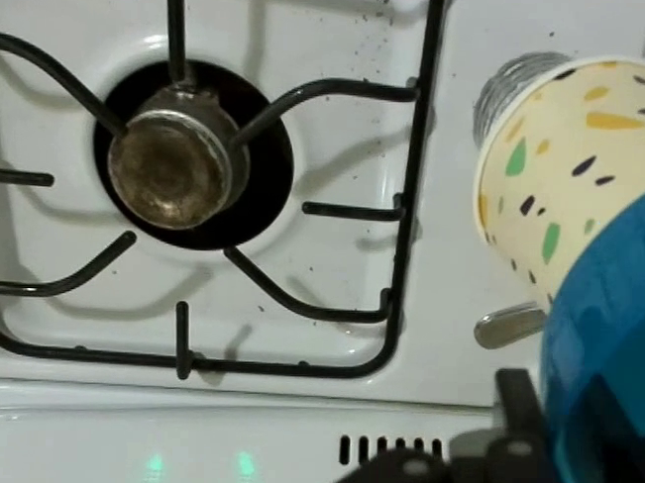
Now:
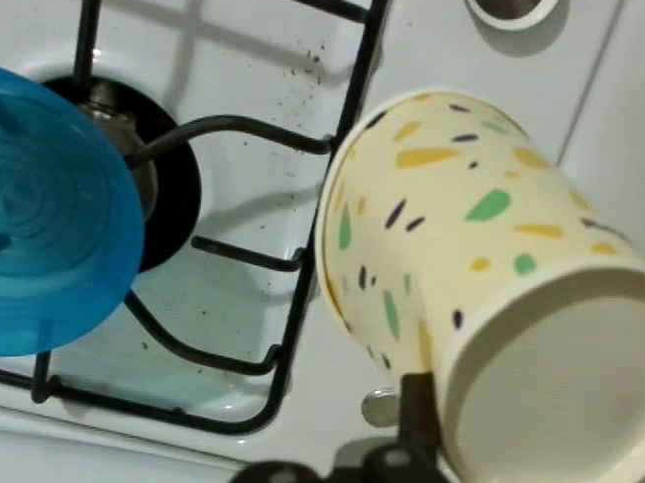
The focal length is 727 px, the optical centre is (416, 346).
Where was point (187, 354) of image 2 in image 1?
[310, 313]
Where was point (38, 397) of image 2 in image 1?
[182, 374]
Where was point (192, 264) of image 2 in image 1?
[294, 225]
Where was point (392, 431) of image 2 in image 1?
[504, 350]
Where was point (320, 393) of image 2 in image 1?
[433, 327]
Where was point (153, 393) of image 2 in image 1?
[276, 351]
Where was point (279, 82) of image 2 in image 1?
[353, 31]
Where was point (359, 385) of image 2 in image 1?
[468, 313]
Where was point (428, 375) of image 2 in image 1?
moved
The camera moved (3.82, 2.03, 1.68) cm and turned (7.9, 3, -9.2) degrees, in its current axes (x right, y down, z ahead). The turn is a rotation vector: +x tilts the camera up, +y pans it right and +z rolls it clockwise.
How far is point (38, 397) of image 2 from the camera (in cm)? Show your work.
In image 1: (182, 374)
Lens distortion: small
Corrected for the turn = (182, 374) rotated by (-7.9, -3, 9.2) degrees = (127, 434)
Shift in x = 127 - 38 = 89 px
Pixels from centre = 127 - 416 = -289 px
Depth = (focal length * move right - pixels from centre * move ahead) / shift = (727 * 3.82 - (-289) * 1.68) / 89 = (2777.14 - (-485.52)) / 89 = 3262.66 / 89 = 36.7 cm
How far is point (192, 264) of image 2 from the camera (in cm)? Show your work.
In image 1: (294, 225)
Lens distortion: small
Corrected for the turn = (294, 225) rotated by (-7.9, -3, 9.2) degrees = (270, 304)
Shift in x = 270 - 192 = 78 px
Pixels from centre = 270 - 416 = -146 px
Depth = (focal length * move right - pixels from centre * move ahead) / shift = (727 * 3.82 - (-146) * 1.68) / 78 = (2777.14 - (-245.28)) / 78 = 3022.42 / 78 = 38.7 cm
